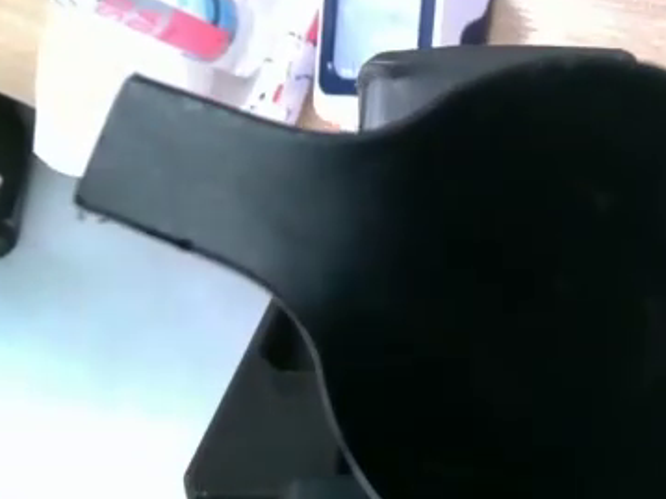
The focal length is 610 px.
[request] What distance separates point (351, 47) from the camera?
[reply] 0.4 meters.
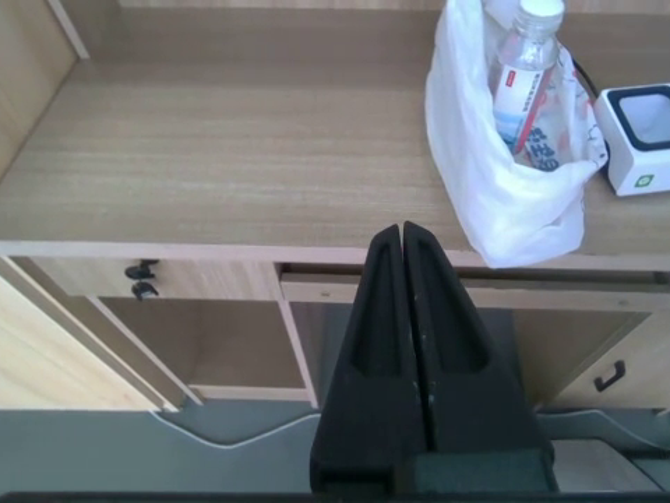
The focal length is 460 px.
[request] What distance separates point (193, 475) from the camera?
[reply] 1.0 meters.
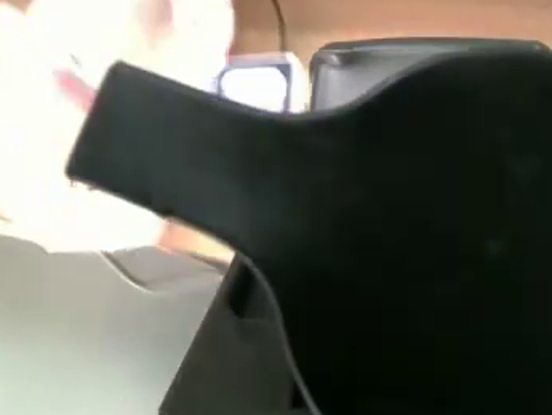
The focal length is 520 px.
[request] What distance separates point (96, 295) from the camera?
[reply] 1.5 meters.
